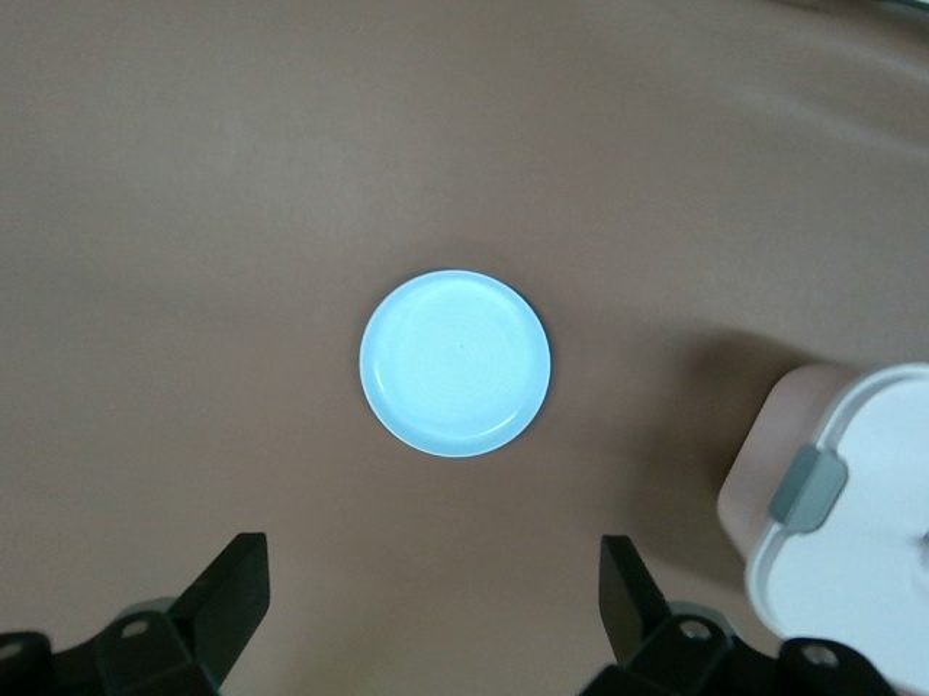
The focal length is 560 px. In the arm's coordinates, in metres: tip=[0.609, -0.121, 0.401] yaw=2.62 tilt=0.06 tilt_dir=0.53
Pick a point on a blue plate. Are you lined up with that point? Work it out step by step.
Blue plate: at (455, 364)
Where the gripper would land: (471, 360)
Offset right in the image ≈ -0.016 m
Offset up in the image ≈ -0.004 m
Image right, in the arm's axes = (cos(yaw), sin(yaw)) = (cos(2.62), sin(2.62)) = (-0.867, 0.498)
Image up, in the arm's axes = (-sin(yaw), cos(yaw)) = (-0.498, -0.867)
Move = offset right * image right + offset up * image up = -0.016 * (-0.867, 0.498) + (-0.004) * (-0.498, -0.867) = (0.016, -0.004) m
Target = tip + move = (0.609, -0.121) + (0.016, -0.004) = (0.625, -0.125) m
Distance to move = sqrt(0.016^2 + (-0.004)^2) = 0.016 m
Lined up (within 0.02 m)? 0.016 < 0.02, so yes
